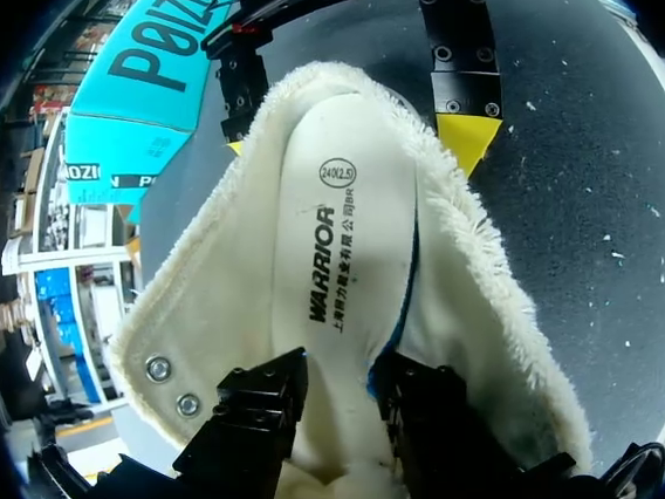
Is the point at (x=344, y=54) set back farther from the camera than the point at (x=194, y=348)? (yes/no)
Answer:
yes
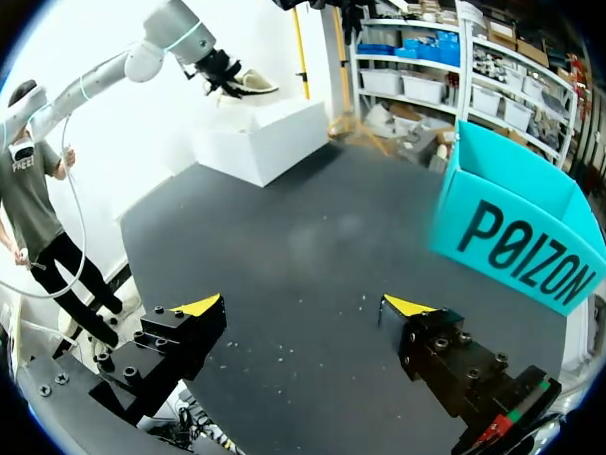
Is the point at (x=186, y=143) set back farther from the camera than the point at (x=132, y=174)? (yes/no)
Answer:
yes
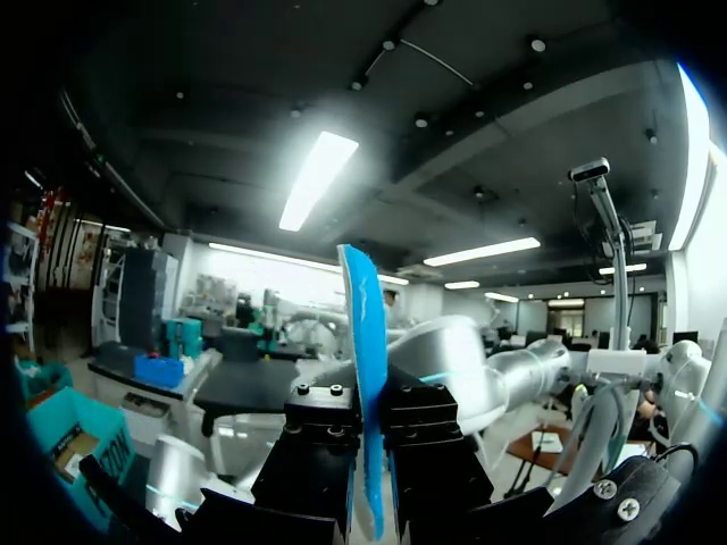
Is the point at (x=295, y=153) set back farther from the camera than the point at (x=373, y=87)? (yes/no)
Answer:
yes
